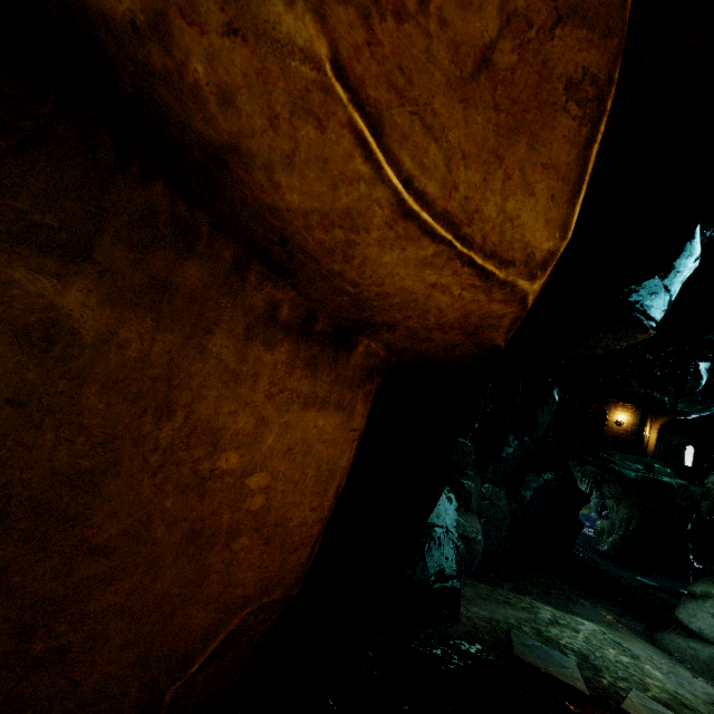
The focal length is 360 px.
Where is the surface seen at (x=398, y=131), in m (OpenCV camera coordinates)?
(0.16, -0.85, 1.35)

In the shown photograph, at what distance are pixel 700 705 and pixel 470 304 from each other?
31.5ft

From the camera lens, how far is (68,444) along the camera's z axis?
66.5 inches

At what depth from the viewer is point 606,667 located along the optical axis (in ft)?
21.9

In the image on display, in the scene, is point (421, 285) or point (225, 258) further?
point (225, 258)

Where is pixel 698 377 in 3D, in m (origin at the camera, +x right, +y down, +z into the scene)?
(29.47, 1.78, 30.77)

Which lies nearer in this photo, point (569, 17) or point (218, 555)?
point (569, 17)

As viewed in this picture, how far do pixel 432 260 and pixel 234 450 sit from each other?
1.41 metres

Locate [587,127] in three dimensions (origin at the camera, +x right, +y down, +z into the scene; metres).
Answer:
(1.09, -1.09, 1.70)

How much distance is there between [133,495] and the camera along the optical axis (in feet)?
5.87

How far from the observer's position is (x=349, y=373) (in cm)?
225

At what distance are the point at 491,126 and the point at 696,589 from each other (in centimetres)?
1290

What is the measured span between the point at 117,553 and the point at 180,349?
1.05m

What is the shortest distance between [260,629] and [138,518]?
3.52 ft

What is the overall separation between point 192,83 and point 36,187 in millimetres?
927

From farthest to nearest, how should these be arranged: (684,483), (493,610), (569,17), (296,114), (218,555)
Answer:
(684,483) > (493,610) > (218,555) > (569,17) > (296,114)

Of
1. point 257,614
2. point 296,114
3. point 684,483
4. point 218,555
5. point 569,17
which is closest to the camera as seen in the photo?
point 296,114

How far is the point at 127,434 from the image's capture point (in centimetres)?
178

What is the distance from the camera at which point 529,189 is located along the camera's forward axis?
1.69 m

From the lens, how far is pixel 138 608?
178 cm

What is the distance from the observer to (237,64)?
3.96ft

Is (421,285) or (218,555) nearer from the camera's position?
(421,285)

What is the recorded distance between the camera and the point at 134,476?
1791mm
